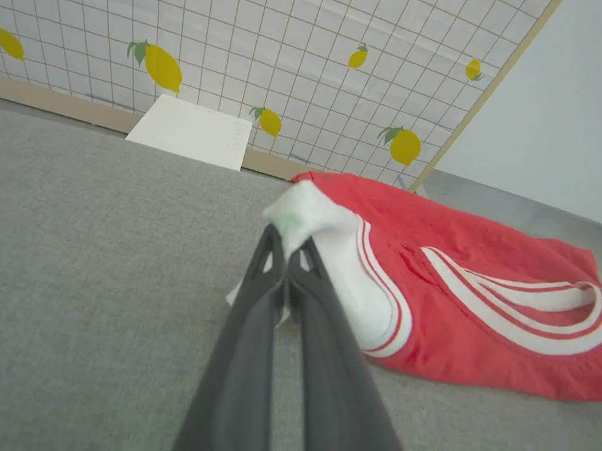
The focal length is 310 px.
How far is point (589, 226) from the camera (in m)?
1.19
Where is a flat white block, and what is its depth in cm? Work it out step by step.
Pixel: (192, 133)
Opposite edges: (143, 116), (246, 146)
Span in pixels = sqrt((246 - 143)^2 + (146 - 116)^2) = 107 px
Physical span ≈ 22.1 cm
Distance from the camera = focal length * physical span / span in pixels = 310 * 22.1 / 107 = 64.0 cm
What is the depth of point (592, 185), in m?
1.02
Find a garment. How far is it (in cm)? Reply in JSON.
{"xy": [504, 299], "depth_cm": 20.5}
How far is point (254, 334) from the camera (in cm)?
6.7
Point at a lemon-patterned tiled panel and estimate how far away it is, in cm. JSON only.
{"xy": [281, 50], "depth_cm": 62.7}
